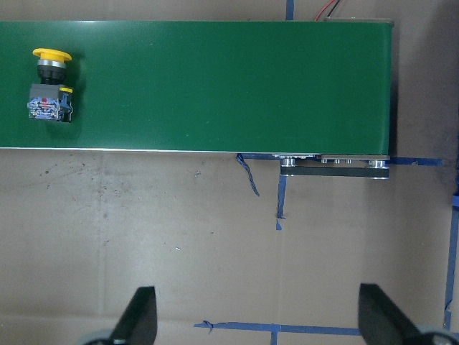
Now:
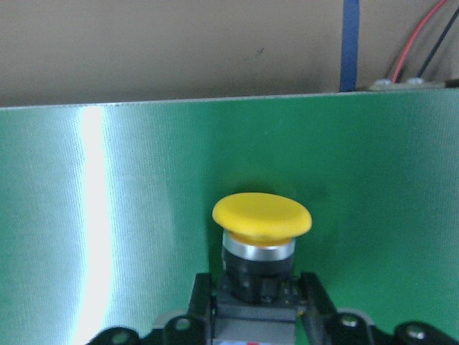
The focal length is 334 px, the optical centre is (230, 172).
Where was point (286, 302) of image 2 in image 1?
on the gripper
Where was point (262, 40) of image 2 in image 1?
[249, 16]
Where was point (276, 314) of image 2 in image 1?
on the gripper
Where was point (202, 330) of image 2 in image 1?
on the gripper
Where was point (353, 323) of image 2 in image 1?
on the gripper
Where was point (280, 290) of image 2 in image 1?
on the gripper
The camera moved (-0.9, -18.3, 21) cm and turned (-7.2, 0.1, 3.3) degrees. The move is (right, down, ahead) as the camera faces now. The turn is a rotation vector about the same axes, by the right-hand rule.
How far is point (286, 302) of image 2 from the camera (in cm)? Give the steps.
Match in image 1: it moves with the camera, so can't triangulate
Depth ≈ 12.8 cm
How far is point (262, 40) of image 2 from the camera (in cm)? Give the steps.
Match in image 1: (249, 16)
Lens distortion: small
Without the rotation = (249, 16) rotated by (7.2, -0.1, -3.3) degrees = (239, -39)
Disparity in y = -39 − 40 = -79 px
Pixels from centre = -39 − 172 = -211 px
Depth = (focal length × move down − pixels from centre × move ahead) ÷ disparity = (334 × (-18.3) − (-211) × 21) ÷ (-79) = (-6112.2 − (-4431)) ÷ (-79) = -1681.2 ÷ (-79) = 21.3 cm
